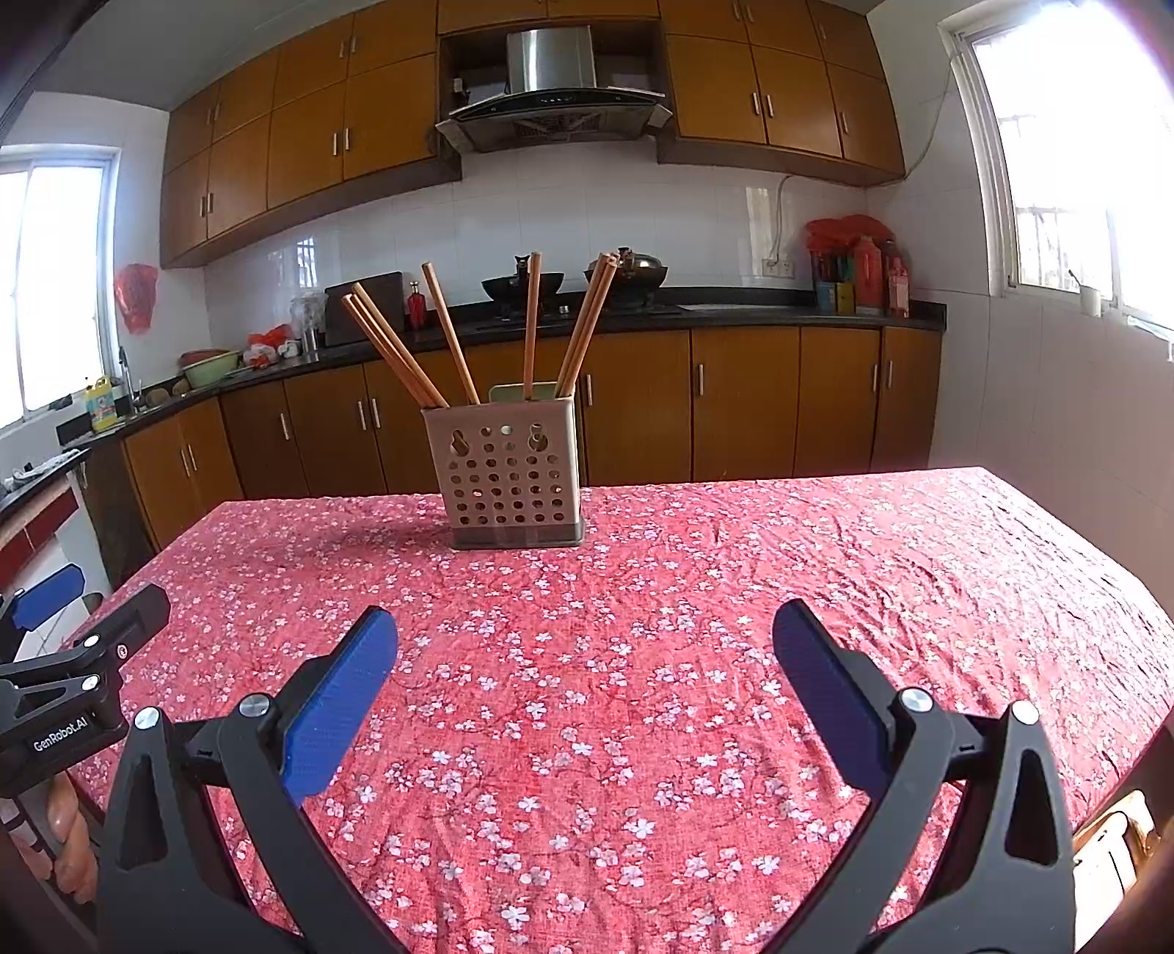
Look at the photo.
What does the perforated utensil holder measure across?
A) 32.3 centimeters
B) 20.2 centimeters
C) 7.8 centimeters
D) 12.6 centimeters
D
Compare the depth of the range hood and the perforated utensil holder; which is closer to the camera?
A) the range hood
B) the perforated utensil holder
B
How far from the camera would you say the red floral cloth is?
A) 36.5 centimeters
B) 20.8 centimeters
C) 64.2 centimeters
B
